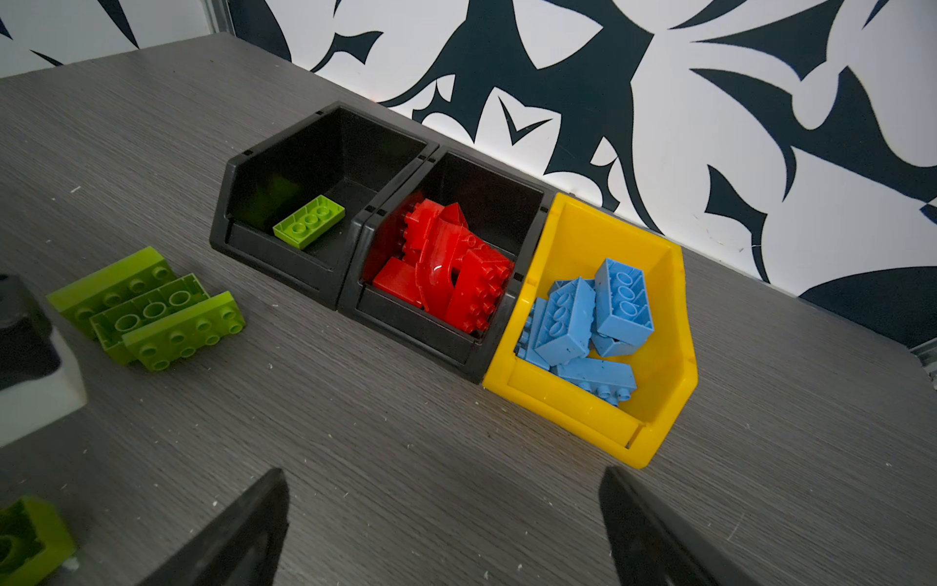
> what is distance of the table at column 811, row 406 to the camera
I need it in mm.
315 mm
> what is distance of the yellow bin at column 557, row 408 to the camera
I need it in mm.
220 mm
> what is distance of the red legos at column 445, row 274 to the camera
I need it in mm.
257 mm
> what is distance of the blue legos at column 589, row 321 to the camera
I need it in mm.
234 mm
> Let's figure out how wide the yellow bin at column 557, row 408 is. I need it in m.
0.119 m
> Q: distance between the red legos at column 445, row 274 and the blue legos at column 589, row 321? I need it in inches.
4.4 in
